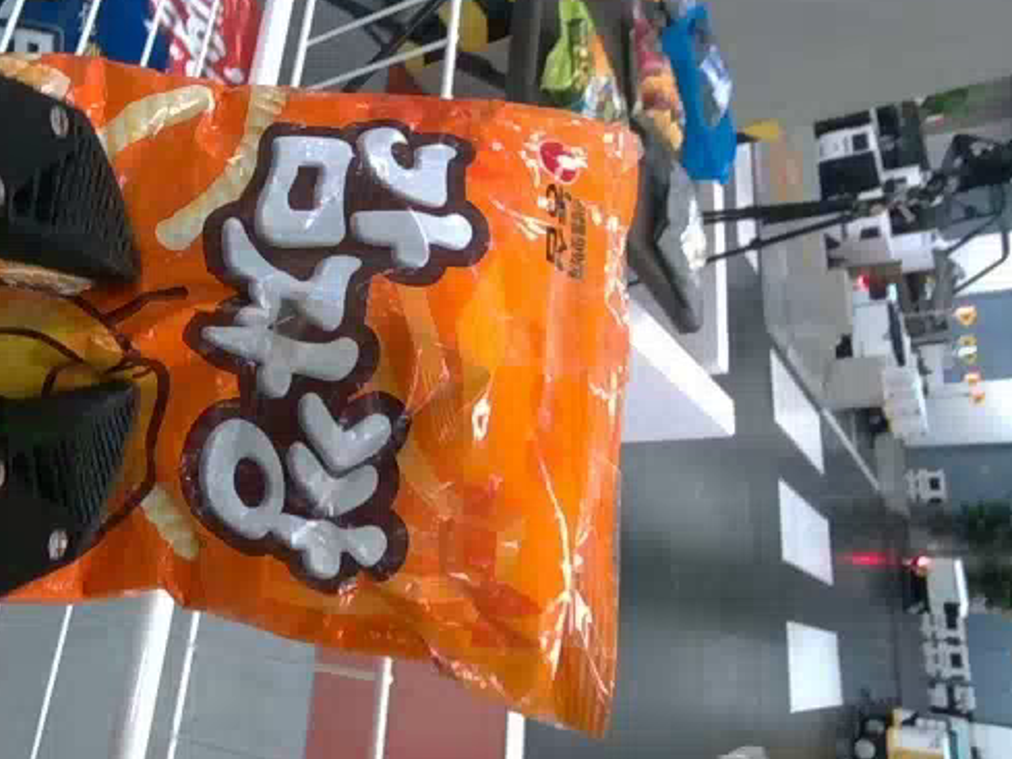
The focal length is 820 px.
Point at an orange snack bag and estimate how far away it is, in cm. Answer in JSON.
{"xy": [367, 334], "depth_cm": 15.8}
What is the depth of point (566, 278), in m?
0.16
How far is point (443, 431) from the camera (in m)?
0.16
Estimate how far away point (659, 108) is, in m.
1.30
